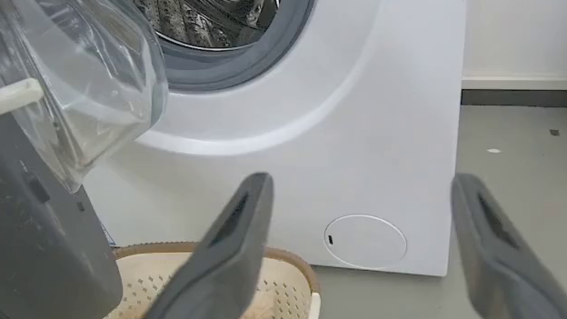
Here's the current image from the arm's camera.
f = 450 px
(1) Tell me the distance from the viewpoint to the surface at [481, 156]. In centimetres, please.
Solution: 82.8 centimetres
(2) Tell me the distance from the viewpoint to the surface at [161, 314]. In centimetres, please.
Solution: 7.5 centimetres
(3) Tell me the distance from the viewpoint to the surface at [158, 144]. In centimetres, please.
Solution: 59.4 centimetres
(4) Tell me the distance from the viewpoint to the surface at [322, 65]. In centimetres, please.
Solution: 46.9 centimetres
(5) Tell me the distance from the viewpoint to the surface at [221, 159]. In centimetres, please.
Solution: 57.6 centimetres
